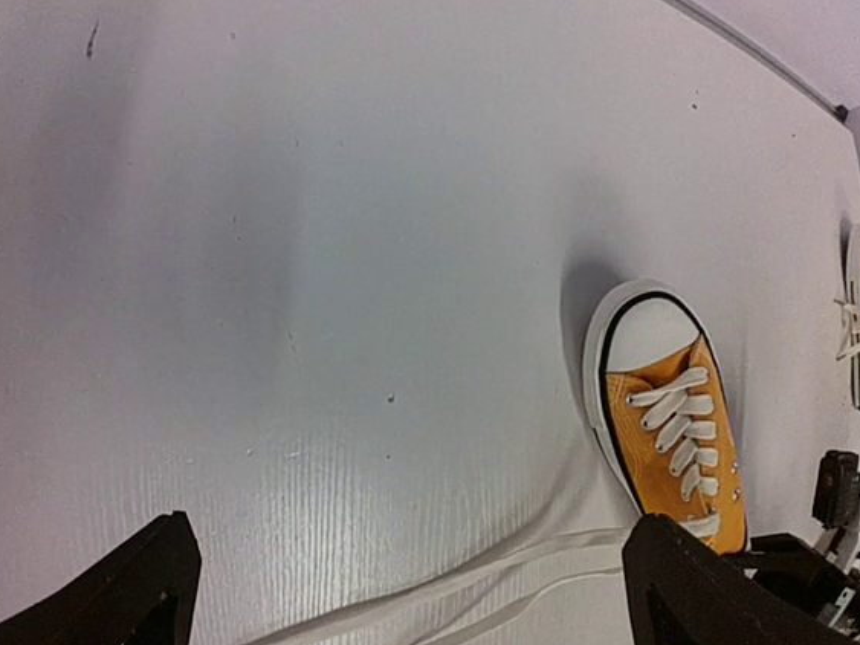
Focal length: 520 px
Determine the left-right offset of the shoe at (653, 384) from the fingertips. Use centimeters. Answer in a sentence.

Measured left/right from the fingertips, the shoe at (653, 384) sits 14.8 centimeters right.

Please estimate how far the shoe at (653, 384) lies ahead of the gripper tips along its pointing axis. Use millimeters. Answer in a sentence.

The along-axis distance from the fingertips to the shoe at (653, 384) works out to 185 millimeters.

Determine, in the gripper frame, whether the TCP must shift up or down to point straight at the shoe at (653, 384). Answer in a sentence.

In gripper coordinates, the vertical direction toward the shoe at (653, 384) is down.

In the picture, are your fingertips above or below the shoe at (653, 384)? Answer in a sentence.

The fingertips appear below the shoe at (653, 384) in the picture.

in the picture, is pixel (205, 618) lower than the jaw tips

Yes.

